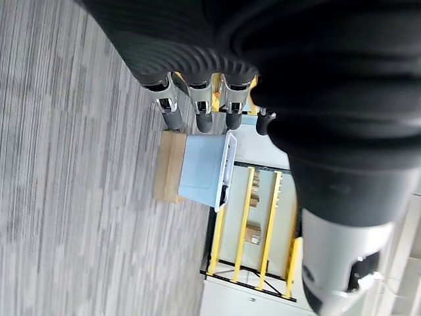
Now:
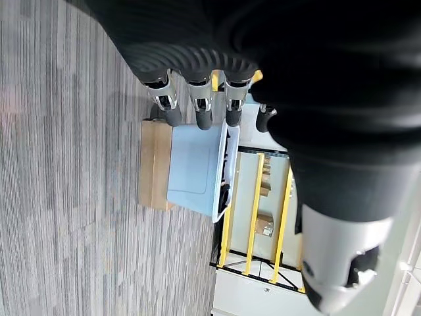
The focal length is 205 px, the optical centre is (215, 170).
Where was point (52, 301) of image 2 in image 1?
[90, 263]
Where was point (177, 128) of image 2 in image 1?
[190, 137]
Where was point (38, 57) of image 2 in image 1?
[111, 81]
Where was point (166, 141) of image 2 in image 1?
[180, 147]
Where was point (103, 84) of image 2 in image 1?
[142, 102]
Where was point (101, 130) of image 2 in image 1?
[137, 134]
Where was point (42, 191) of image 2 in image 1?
[99, 173]
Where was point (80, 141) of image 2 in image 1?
[124, 141]
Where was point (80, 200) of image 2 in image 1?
[119, 185]
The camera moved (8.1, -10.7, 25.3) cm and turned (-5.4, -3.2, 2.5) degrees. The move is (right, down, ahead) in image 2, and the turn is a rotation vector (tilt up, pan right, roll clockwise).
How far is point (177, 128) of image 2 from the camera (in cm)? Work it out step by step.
Same point in image 1: (190, 137)
Lens distortion: small
Corrected for the turn = (190, 137) rotated by (5.4, 3.2, -2.5) degrees = (199, 118)
Disparity in x = 199 - 177 = 22 px
Pixels from centre = 199 - 215 = -16 px
Depth = (focal length * move right - pixels from centre * move ahead) / disparity = (205 * 8.1 - (-16) * 25.3) / 22 = (1660.5 - (-404.8)) / 22 = 2065.3 / 22 = 93.9 cm
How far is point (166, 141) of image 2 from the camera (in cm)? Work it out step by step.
Same point in image 1: (180, 147)
Lens distortion: small
Corrected for the turn = (180, 147) rotated by (5.4, 3.2, -2.5) degrees = (190, 129)
Disparity in x = 190 - 166 = 24 px
Pixels from centre = 190 - 215 = -25 px
Depth = (focal length * move right - pixels from centre * move ahead) / disparity = (205 * 8.1 - (-25) * 25.3) / 24 = (1660.5 - (-632.5)) / 24 = 2293 / 24 = 95.5 cm
